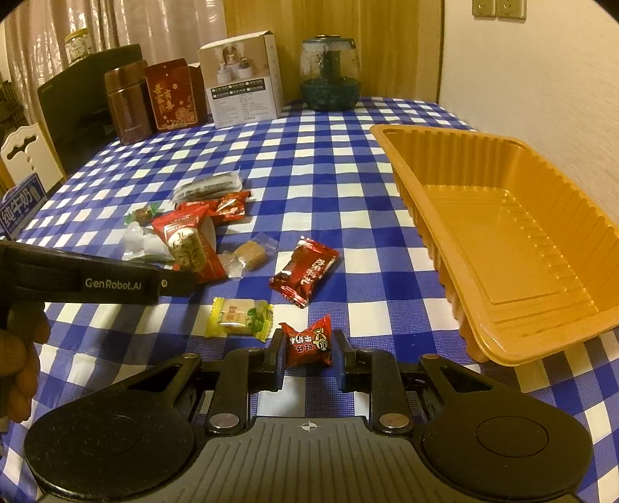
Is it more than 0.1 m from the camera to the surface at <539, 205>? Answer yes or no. Yes
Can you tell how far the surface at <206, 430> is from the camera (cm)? About 5.4 cm
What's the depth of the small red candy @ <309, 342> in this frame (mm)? About 147 mm
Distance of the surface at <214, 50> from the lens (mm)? About 409 mm
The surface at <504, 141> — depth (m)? About 0.269 m
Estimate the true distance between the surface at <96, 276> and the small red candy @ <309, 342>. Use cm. About 10.8 cm
